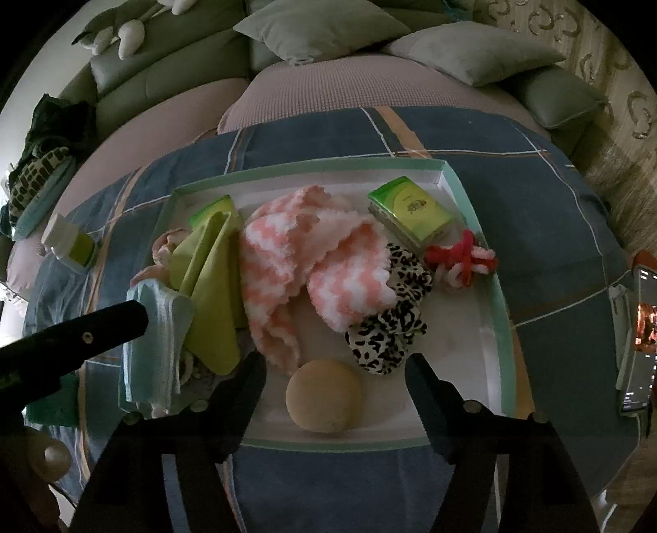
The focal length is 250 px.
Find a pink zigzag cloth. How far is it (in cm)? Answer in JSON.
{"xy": [306, 238], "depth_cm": 14.7}
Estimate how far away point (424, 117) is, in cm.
29.3
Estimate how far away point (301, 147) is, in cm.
27.0
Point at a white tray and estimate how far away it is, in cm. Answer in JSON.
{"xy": [466, 343], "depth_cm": 16.0}
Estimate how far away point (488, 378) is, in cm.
14.6
